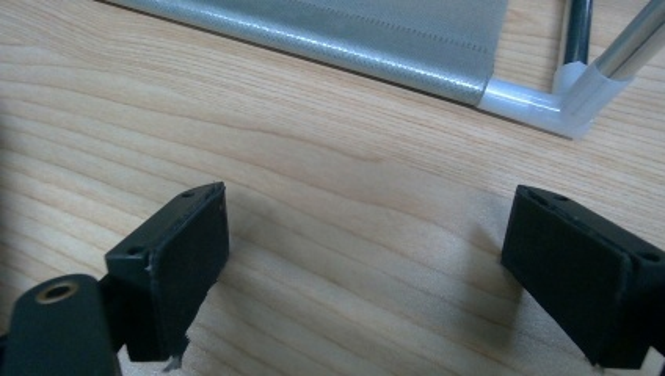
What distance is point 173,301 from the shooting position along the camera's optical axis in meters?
0.064

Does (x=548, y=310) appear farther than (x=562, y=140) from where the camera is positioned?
No

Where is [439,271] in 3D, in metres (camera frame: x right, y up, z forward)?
(0.032, -0.025, 0.102)

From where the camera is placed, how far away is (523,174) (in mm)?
117

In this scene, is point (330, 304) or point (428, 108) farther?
point (428, 108)

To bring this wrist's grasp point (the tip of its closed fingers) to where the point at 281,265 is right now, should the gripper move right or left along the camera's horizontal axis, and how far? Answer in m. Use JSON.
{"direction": "left", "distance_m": 0.024}

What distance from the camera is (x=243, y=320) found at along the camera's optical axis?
9.6cm

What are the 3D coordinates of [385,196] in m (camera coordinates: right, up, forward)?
(0.018, -0.003, 0.113)

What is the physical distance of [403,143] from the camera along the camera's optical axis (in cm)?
12.3

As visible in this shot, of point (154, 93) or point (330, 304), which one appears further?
point (154, 93)

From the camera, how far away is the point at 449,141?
12.3 centimetres

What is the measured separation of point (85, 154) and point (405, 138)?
0.377ft

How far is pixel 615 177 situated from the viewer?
117 mm

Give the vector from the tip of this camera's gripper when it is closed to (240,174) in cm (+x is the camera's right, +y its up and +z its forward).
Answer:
(-4.0, 1.1, 0.5)

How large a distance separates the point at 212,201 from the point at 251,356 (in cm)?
4.4

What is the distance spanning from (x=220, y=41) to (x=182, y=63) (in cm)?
1.9

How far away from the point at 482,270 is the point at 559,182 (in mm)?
44

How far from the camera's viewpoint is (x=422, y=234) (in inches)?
4.23

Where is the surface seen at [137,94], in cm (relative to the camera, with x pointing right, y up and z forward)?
(-7.7, 3.7, 13.3)

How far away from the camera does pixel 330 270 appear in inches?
4.03

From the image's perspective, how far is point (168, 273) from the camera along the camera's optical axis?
0.205 feet

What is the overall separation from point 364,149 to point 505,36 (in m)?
0.087

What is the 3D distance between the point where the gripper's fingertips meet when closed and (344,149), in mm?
22

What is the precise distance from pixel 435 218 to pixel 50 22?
0.186m

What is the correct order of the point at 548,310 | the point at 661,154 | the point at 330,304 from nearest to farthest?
1. the point at 548,310
2. the point at 330,304
3. the point at 661,154

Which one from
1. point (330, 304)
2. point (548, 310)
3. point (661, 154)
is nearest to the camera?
point (548, 310)

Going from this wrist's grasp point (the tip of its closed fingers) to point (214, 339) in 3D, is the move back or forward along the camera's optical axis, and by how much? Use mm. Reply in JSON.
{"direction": "back", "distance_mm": 19}
